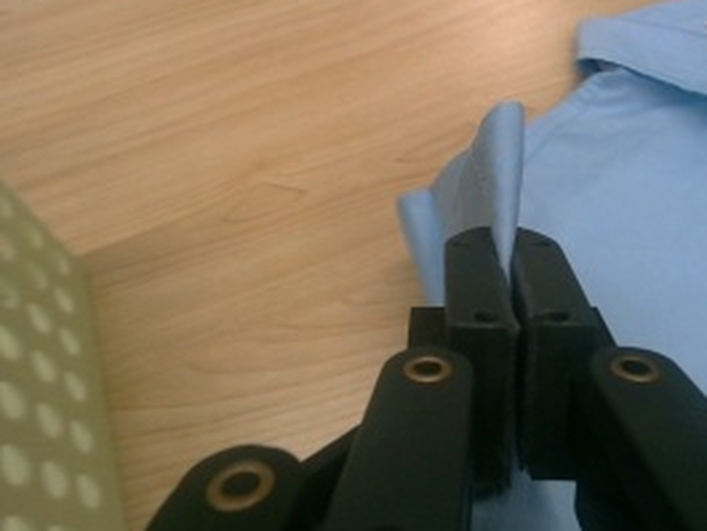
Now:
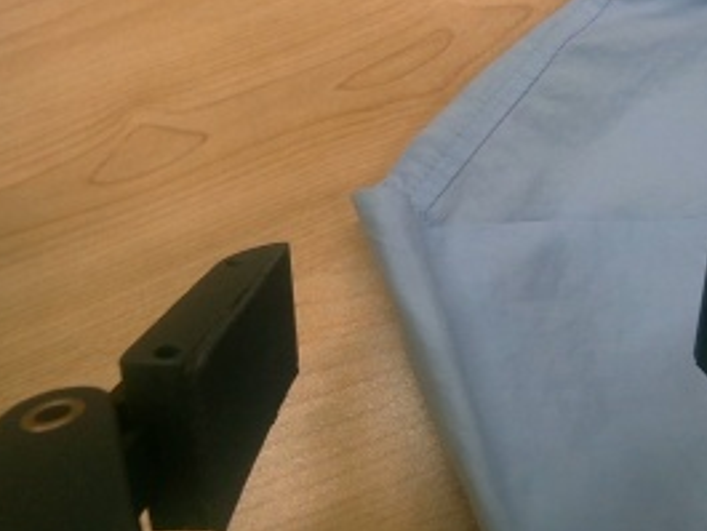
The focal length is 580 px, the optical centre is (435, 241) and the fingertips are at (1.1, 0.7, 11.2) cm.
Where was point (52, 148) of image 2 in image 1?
[198, 197]
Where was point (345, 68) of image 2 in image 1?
[400, 147]
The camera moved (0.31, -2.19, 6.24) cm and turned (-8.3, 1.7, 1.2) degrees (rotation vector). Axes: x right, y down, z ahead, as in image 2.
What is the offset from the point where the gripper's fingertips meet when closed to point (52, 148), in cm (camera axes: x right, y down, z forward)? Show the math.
In image 1: (198, 197)
Lens distortion: small
Corrected for the turn = (198, 197) rotated by (8.3, -1.7, -1.2) degrees = (170, 115)
Shift in x = 170 − 52 = 118 px
Pixels from centre = 170 − 435 = -265 px
Depth = (focal length × move right − pixels from centre × move ahead) ÷ shift = (580 × 0.31 − (-265) × 6.24) ÷ 118 = (179.8 − (-1653.6)) ÷ 118 = 1833.4 ÷ 118 = 15.5 cm
Right of the camera ≈ -10.4 cm
Down from the camera ≈ -2.5 cm
Offset = (right, down, depth) − fingertips = (-10.4, -2.5, 15.5) − (1.1, 0.7, 11.2) = (-11.5, -3.2, 4.3) cm
If I closed now, would that point be between the fingertips? no
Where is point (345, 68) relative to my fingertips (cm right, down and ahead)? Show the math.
In image 1: (400, 147)
Lens distortion: small
Corrected for the turn = (400, 147) rotated by (8.3, -1.7, -1.2) degrees = (378, 59)
Shift in x = 378 − 345 = 33 px
Pixels from centre = 378 − 435 = -57 px
Depth = (focal length × move right − pixels from centre × move ahead) ÷ shift = (580 × 0.31 − (-57) × 6.24) ÷ 33 = (179.8 − (-355.68)) ÷ 33 = 535.48 ÷ 33 = 16.2 cm
Right of the camera = (x − centre x) × depth ÷ focal length = (345 − 435) × 16.2 ÷ 580 = -2.5 cm
Down from the camera = (y − centre y) × depth ÷ focal length = (68 − 241) × 16.2 ÷ 580 = -4.8 cm
Offset = (right, down, depth) − fingertips = (-2.5, -4.8, 16.2) − (1.1, 0.7, 11.2) = (-3.6, -5.5, 5.0) cm
If I closed now, would that point be between the fingertips? no
